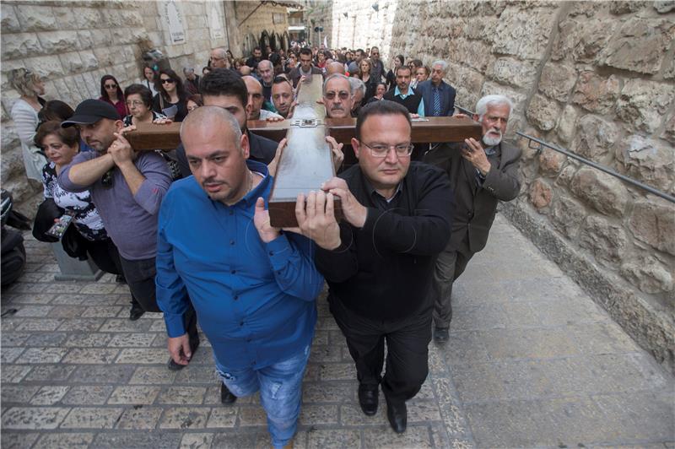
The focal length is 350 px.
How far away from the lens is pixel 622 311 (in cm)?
299

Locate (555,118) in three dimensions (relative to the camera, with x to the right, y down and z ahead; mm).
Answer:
(2463, -1196, 3910)

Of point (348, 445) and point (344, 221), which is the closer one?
point (344, 221)

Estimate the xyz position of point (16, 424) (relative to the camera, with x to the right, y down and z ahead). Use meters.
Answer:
(-2.16, 1.35, 2.33)

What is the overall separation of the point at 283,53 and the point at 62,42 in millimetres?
17089

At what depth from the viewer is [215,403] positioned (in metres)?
2.45

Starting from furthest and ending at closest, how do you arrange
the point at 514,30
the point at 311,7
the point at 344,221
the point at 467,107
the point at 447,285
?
the point at 311,7 → the point at 467,107 → the point at 514,30 → the point at 447,285 → the point at 344,221

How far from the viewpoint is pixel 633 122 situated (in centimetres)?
297

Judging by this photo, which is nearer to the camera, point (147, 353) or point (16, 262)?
point (147, 353)

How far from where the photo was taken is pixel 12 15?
4574mm

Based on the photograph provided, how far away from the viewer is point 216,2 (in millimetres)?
13734

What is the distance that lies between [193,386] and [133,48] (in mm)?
7969

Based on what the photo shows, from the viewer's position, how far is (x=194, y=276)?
66.6 inches

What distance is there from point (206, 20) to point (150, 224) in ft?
43.1

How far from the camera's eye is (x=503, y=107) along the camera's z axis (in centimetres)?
249

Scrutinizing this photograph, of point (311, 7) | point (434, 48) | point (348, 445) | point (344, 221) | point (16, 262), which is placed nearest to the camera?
point (344, 221)

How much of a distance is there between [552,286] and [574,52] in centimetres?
246

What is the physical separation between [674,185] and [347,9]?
75.4 ft

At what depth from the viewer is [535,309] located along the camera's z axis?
3219 millimetres

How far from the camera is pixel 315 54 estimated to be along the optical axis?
60.8 feet

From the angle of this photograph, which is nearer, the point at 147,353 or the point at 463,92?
the point at 147,353

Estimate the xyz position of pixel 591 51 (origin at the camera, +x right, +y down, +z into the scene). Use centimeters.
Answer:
(251, -171, 341)

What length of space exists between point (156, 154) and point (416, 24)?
9346 mm
